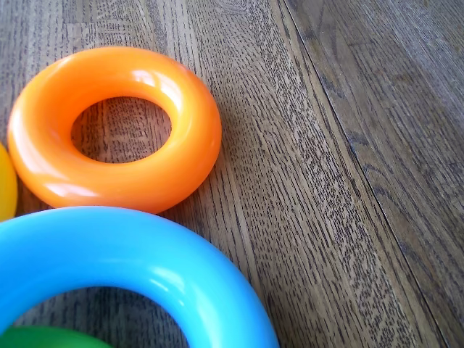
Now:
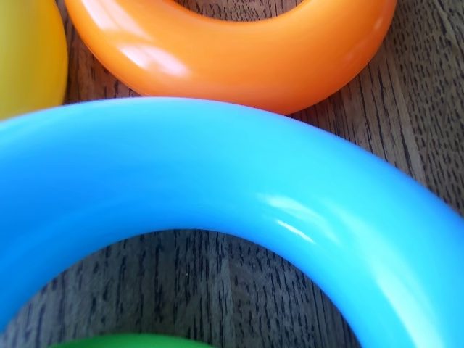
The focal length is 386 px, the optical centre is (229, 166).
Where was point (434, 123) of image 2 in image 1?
[254, 201]
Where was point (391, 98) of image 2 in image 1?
[227, 189]
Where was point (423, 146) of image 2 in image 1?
[248, 216]
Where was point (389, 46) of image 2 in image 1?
[227, 157]
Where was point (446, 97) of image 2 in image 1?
[262, 184]
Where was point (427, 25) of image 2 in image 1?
[250, 142]
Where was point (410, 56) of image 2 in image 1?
[240, 162]
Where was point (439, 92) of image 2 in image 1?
[258, 182]
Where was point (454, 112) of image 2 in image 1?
[266, 193]
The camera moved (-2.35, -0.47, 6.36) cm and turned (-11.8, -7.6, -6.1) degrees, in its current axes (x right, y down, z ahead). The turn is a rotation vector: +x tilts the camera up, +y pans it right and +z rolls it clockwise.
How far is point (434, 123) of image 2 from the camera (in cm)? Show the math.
Same point in image 1: (254, 201)
Lens distortion: small
With the camera's turn undone = (254, 201) rotated by (11.8, 7.6, 6.1) degrees = (307, 126)
Shift in x = 307 - 434 = -127 px
Pixels from centre = 307 - 229 = 78 px
Depth = (focal length * move right - pixels from centre * move ahead) / shift = (386 * (-2.35) - 78 * 6.36) / (-127) = (-907.1 - 496.08) / (-127) = -1403.18 / (-127) = 11.0 cm
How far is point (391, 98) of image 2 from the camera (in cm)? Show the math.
Same point in image 1: (227, 189)
Lens distortion: small
With the camera's turn undone = (227, 189) rotated by (11.8, 7.6, 6.1) degrees = (281, 111)
Shift in x = 281 - 391 = -110 px
Pixels from centre = 281 - 229 = 52 px
Depth = (focal length * move right - pixels from centre * move ahead) / shift = (386 * (-2.35) - 52 * 6.36) / (-110) = (-907.1 - 330.72) / (-110) = -1237.82 / (-110) = 11.3 cm
